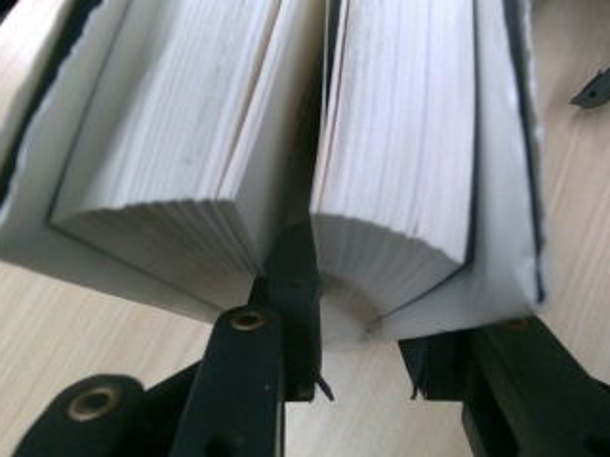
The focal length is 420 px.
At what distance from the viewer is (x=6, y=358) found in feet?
0.941

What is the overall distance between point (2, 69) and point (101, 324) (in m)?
0.280

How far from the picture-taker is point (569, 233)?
0.223 m

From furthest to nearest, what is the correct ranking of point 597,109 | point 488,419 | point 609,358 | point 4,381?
1. point 4,381
2. point 597,109
3. point 609,358
4. point 488,419

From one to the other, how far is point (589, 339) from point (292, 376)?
0.642 ft

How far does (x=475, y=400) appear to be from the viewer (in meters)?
0.075

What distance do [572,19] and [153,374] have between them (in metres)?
0.348

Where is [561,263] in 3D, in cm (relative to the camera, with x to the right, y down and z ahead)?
(13.9, 1.9, 21.9)

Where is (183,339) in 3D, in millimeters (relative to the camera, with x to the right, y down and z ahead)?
(-76, 70, 261)

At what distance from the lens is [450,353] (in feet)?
0.265

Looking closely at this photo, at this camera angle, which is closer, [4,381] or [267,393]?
[267,393]

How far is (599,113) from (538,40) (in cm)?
6.2

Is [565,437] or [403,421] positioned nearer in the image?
[565,437]

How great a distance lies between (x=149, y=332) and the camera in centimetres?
26.7

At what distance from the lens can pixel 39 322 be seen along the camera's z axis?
0.290 metres

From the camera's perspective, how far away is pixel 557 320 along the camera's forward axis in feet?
0.694

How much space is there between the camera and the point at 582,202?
0.741 feet
